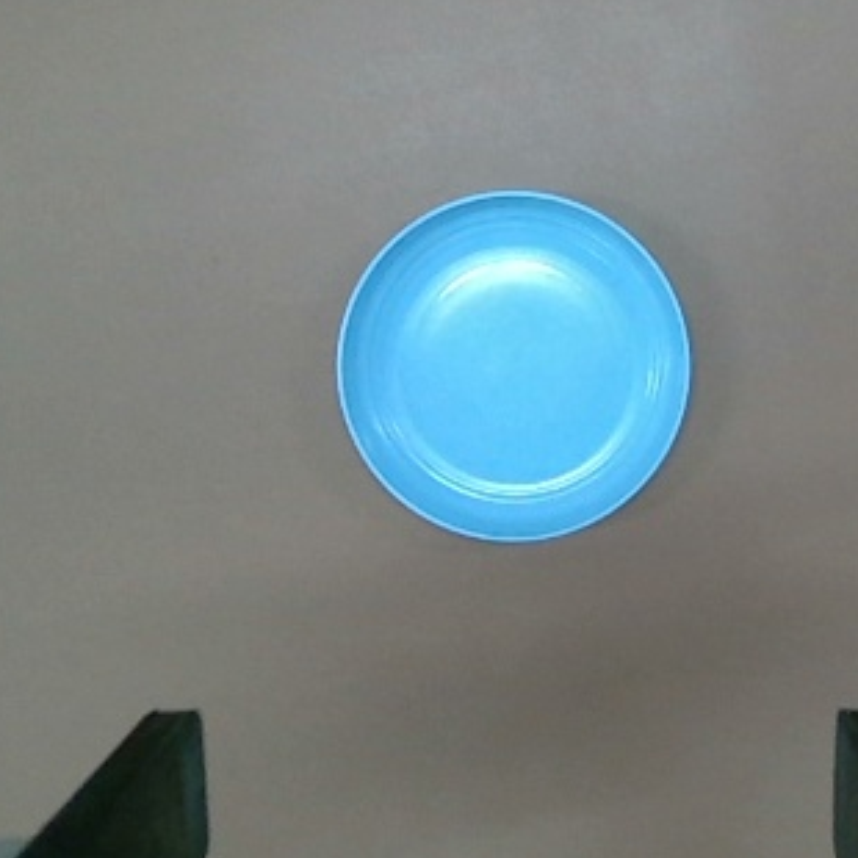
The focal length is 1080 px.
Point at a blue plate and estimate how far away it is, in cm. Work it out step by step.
Pixel: (516, 355)
Edges: (513, 192), (513, 541)
Apparent size = 541 − 192 = 349 px
Real size ≈ 19.8 cm
Distance from the camera = focal length × real size ÷ apparent size = 1080 × 19.8 ÷ 349 = 61.3 cm
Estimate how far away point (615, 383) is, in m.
0.621
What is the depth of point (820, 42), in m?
0.622
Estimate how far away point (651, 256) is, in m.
0.627
